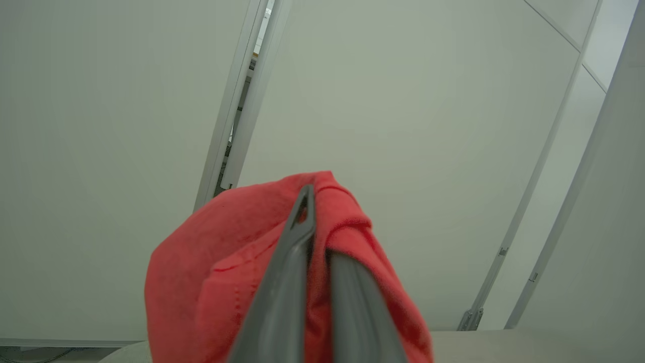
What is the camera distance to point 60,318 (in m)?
0.489

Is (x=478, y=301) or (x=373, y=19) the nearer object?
(x=373, y=19)

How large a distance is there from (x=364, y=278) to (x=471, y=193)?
2.975ft

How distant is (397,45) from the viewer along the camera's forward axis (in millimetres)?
595

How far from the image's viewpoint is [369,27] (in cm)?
56.0

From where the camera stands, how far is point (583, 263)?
0.738 meters

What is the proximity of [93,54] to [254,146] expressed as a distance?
31.7 cm

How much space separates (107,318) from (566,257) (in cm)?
133.4

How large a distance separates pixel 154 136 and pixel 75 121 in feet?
0.418

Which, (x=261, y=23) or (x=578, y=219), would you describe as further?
(x=578, y=219)

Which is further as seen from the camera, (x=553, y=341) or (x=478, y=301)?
(x=478, y=301)

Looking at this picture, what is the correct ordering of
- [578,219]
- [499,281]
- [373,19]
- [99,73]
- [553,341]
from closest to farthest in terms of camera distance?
[99,73] < [373,19] < [553,341] < [578,219] < [499,281]

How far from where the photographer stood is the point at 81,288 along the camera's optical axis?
1.610ft

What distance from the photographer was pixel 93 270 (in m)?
0.492

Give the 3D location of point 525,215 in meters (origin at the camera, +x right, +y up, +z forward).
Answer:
(0.811, -0.138, 0.943)

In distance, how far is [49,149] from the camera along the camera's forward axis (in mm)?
416

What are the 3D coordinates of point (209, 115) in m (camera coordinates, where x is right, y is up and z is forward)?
(-0.224, 0.133, 0.498)

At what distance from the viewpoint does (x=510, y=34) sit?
0.703 meters

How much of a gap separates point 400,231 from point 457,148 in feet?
1.012

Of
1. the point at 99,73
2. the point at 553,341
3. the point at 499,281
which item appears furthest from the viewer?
the point at 499,281

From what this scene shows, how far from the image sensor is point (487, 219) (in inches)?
34.93

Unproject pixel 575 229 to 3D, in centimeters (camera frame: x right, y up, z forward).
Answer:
(86.0, -16.5, 78.4)

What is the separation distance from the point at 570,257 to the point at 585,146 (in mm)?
392
